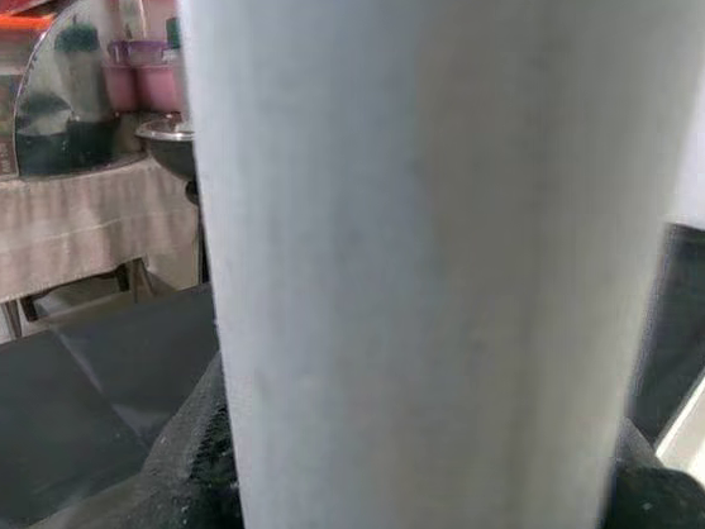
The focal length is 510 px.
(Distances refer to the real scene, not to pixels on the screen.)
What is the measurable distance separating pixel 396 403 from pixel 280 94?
31mm

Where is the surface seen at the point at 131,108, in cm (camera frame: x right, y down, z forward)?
(-30.7, -21.6, 70.2)

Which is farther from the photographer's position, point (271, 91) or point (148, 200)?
point (148, 200)

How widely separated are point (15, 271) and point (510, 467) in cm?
72.7

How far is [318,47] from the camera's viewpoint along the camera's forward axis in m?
0.040

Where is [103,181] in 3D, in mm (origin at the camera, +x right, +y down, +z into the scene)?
(-333, -111, 676)

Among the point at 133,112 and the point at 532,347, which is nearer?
the point at 532,347

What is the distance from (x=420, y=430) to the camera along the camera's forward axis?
52mm

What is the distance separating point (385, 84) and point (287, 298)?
22 mm

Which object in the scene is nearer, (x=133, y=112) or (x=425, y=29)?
(x=425, y=29)

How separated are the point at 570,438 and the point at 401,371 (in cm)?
2.2

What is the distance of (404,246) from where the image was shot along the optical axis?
4.5cm

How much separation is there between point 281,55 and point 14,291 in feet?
2.412

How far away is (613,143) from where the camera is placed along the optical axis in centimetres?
4.3

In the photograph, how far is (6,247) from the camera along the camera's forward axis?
617 mm

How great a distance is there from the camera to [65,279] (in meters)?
0.678

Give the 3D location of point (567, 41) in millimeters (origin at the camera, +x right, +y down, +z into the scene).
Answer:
(16, -17, 39)

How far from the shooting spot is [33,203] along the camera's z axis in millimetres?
623

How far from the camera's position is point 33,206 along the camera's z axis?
62.5 centimetres

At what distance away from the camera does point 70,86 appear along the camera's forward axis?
0.625 metres
